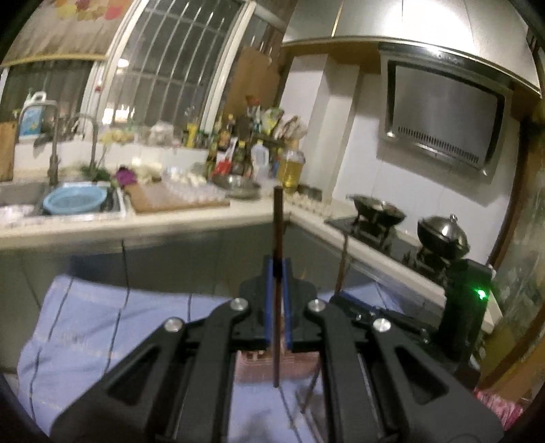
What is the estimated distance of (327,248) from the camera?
89.5 centimetres

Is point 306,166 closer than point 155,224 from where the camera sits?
No

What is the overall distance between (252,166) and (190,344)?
1.158 m

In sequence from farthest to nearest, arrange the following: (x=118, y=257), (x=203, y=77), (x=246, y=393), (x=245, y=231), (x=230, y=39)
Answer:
1. (x=203, y=77)
2. (x=230, y=39)
3. (x=245, y=231)
4. (x=118, y=257)
5. (x=246, y=393)

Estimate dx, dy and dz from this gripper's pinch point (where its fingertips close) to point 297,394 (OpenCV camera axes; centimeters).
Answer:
(4.2, 31.1, 16.2)

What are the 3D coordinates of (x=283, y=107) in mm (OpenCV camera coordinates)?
(53, -767, 1352)

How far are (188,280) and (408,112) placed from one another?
1314 millimetres

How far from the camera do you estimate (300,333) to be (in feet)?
0.225

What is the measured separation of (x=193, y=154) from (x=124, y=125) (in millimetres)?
465

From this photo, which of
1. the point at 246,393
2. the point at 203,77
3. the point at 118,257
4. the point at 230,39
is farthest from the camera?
the point at 203,77

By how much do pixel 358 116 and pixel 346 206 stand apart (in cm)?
63.4

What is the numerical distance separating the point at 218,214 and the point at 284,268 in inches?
26.28

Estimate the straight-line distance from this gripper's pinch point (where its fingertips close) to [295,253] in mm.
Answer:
907

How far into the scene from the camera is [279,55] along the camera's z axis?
130.7 cm

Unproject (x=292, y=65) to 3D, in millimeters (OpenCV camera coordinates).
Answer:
(122, -1112, 1271)

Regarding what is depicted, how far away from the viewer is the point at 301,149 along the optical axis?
1.295 metres

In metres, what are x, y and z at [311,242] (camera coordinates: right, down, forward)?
(0.162, 0.126, 0.954)

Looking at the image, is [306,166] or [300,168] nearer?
[300,168]

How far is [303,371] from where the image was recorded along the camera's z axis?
32.0 cm

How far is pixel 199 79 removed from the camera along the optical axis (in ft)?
3.624

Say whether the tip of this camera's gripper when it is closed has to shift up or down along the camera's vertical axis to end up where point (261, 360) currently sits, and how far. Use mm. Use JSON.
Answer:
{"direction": "down", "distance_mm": 187}

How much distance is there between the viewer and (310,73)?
1186mm

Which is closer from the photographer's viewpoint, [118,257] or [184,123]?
[118,257]

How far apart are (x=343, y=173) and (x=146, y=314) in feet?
4.444

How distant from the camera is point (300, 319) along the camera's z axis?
7.4 cm

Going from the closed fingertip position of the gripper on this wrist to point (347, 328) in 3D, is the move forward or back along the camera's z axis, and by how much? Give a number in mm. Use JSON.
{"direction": "back", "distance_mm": 67}

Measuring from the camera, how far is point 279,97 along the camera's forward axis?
1402 millimetres
